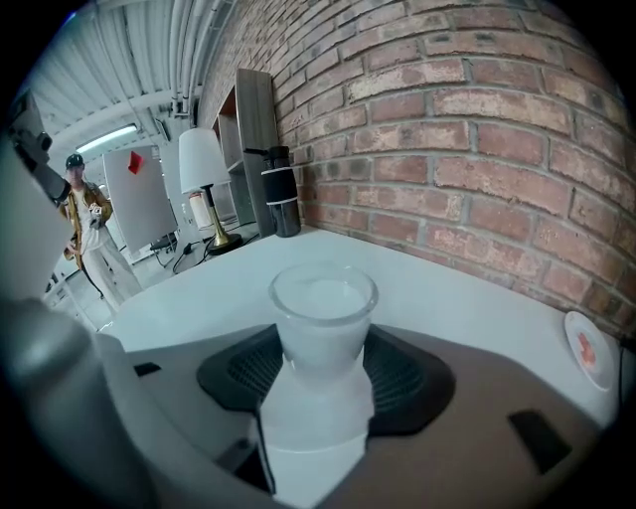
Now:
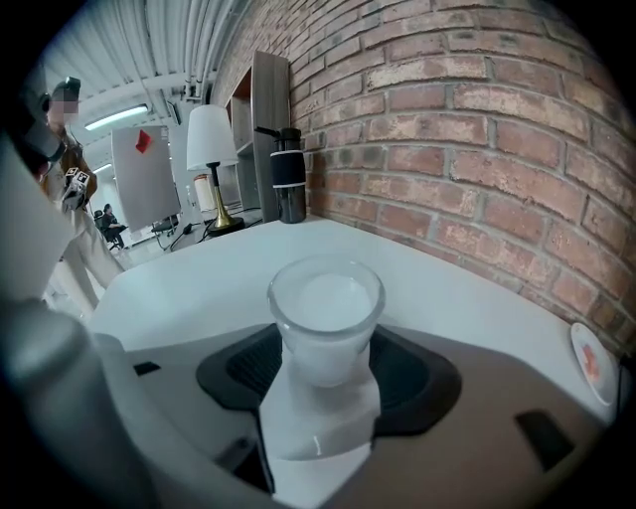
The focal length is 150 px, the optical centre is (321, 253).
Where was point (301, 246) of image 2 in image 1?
[298, 260]
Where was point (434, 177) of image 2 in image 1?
[419, 185]
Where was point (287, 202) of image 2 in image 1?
[281, 213]
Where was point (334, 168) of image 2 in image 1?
[323, 181]
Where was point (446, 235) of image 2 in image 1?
[435, 239]
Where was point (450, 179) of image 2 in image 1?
[435, 186]
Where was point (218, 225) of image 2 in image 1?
[217, 243]
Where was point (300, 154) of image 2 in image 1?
[290, 170]
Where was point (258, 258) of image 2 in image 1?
[259, 276]
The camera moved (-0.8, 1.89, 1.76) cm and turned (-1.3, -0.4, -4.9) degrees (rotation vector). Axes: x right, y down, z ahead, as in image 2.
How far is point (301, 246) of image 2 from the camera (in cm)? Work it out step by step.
In image 1: (298, 260)
Lens distortion: small
With the camera's turn undone = (298, 260) rotated by (1.3, 0.4, 4.9) degrees = (299, 255)
Shift in y = 255 - 246 = 9 px, too small to triangulate
Depth by eye ≈ 30.3 cm
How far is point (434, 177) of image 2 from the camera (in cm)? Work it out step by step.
In image 1: (419, 185)
Lens distortion: too large to triangulate
Depth by eye ≈ 20.7 cm
